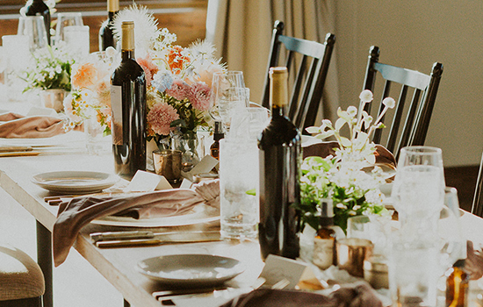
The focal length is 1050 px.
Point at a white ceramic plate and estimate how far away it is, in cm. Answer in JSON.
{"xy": [166, 221], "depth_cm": 187.4}
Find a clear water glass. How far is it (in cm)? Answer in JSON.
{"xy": [239, 189], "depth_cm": 178.2}
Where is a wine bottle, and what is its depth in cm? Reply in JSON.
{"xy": [279, 174], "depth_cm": 165.1}
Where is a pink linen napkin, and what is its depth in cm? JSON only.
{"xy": [126, 206], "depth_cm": 186.2}
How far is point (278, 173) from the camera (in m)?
1.652
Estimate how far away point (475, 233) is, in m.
1.830
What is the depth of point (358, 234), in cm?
160.8
